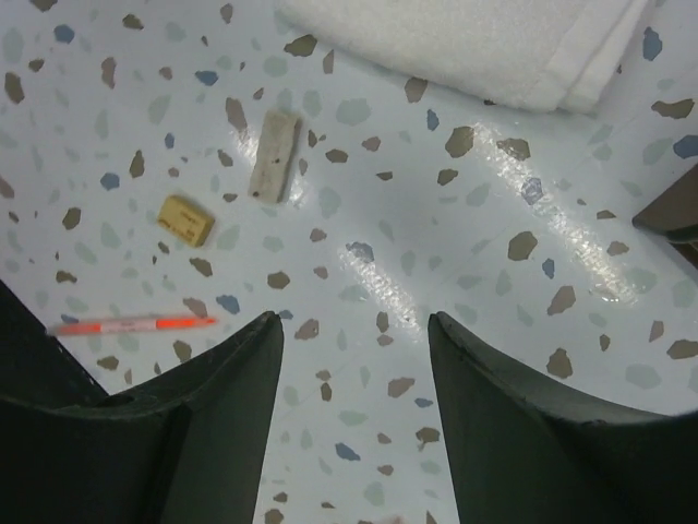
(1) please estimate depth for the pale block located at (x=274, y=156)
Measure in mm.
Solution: Its depth is about 262 millimeters.
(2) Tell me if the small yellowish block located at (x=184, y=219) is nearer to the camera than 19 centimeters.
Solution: no
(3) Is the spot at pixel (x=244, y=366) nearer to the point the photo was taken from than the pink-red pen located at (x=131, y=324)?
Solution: yes
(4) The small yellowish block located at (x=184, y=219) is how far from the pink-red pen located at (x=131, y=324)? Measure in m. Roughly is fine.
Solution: The distance is about 0.10 meters.
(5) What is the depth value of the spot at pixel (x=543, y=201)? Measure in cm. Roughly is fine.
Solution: Estimated at 25 centimeters.
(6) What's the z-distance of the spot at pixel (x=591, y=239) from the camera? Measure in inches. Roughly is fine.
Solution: Roughly 10 inches from the viewpoint.
